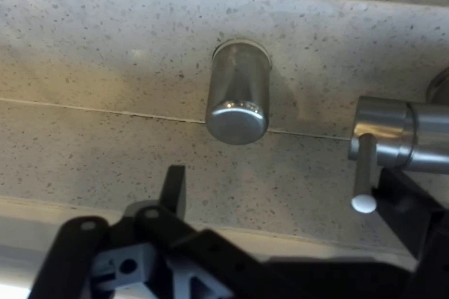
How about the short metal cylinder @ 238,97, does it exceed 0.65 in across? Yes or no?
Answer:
yes
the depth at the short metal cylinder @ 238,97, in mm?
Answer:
approx. 223 mm
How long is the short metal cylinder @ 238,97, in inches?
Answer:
approx. 3 in
